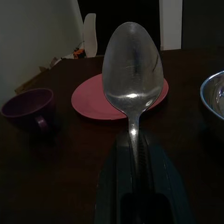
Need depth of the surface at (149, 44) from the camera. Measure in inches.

5.2in

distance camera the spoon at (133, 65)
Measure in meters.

0.132m

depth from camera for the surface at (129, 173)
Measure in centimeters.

7.2cm

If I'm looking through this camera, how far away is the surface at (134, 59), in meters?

0.132m

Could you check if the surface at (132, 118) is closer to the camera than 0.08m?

Nope

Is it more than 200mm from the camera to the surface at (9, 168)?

Yep

